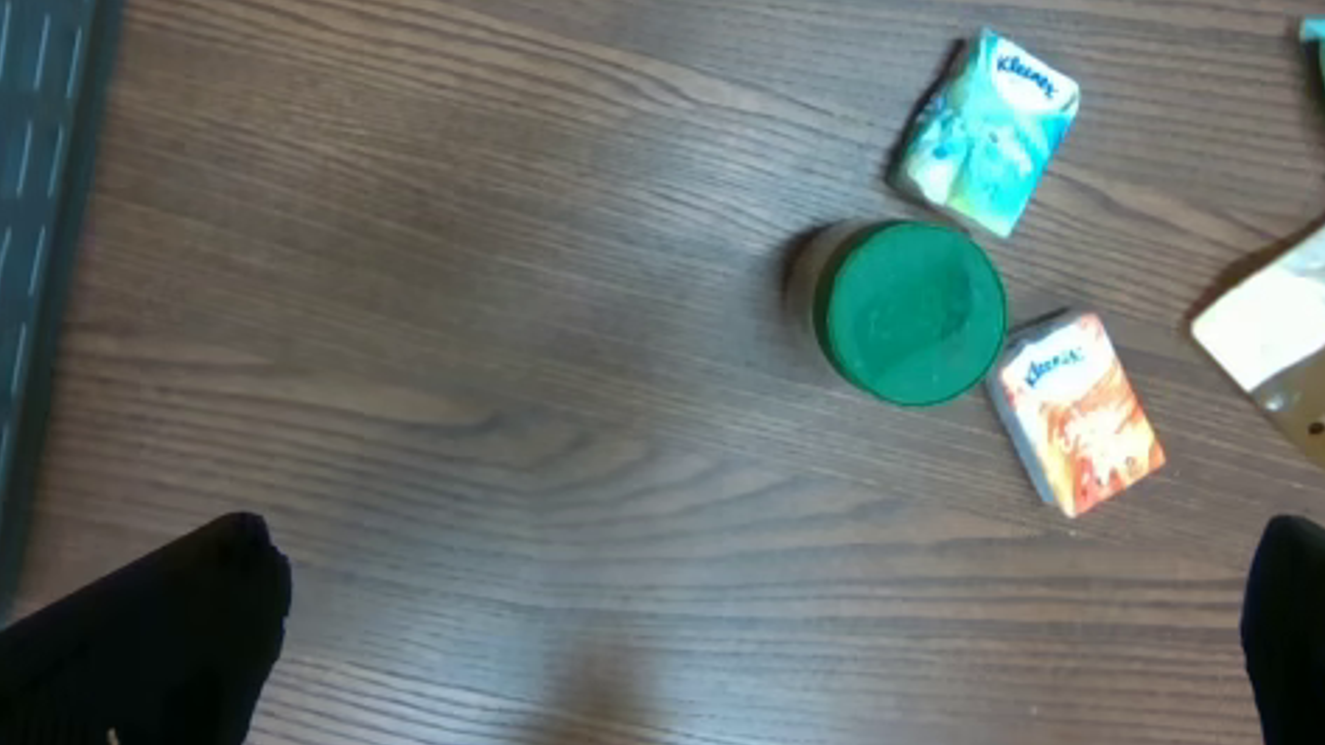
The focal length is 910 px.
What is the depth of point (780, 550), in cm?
39.9
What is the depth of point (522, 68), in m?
0.382
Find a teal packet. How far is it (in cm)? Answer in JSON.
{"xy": [993, 121], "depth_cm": 37.4}
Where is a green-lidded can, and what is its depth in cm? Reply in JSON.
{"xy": [900, 309], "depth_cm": 31.5}
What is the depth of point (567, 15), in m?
0.384
